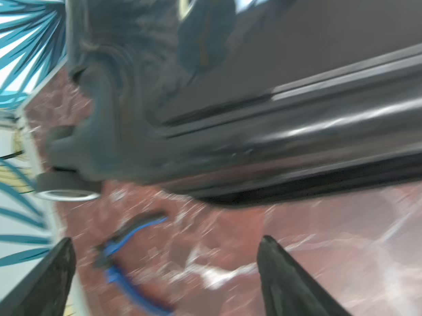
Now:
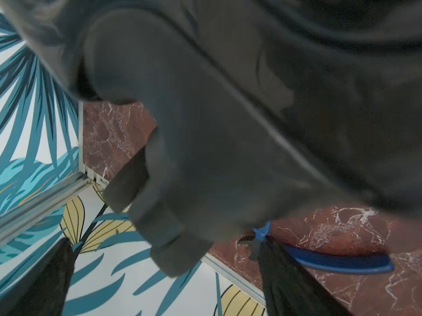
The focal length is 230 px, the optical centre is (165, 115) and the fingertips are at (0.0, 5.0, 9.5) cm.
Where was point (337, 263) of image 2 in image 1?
[140, 300]
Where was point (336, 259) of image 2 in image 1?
[142, 299]
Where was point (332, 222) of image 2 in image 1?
[156, 270]
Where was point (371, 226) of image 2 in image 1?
[174, 286]
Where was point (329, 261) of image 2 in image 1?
[136, 296]
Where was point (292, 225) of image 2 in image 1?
[133, 257]
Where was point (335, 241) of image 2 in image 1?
[148, 286]
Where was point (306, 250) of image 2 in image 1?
[128, 282]
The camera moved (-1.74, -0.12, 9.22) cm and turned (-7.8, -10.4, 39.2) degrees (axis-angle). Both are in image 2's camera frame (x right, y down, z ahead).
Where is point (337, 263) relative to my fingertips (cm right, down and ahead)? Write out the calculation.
Same point in image 1: (140, 300)
Lens distortion: small, but non-square pixels can throw off triangulation
Estimated depth ≈ 25.1 cm
Right of the camera ≈ 18.9 cm
Down from the camera ≈ 15.2 cm
From the fingertips = (right, down, depth) − fingertips = (18.9, 15.2, 25.1) − (0.0, 5.0, 9.5) = (18.9, 10.2, 15.6) cm
If I closed now, would that point be between the fingertips? no
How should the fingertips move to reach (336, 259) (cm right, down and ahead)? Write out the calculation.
Same point in image 1: (142, 299)
Lens distortion: small, but non-square pixels can throw off triangulation
Estimated depth ≈ 25.6 cm
Right of the camera ≈ 19.2 cm
Down from the camera ≈ 15.1 cm
From the fingertips = (right, down, depth) − fingertips = (19.2, 15.1, 25.6) − (0.0, 5.0, 9.5) = (19.2, 10.1, 16.1) cm
If I closed now, would that point be between the fingertips? no
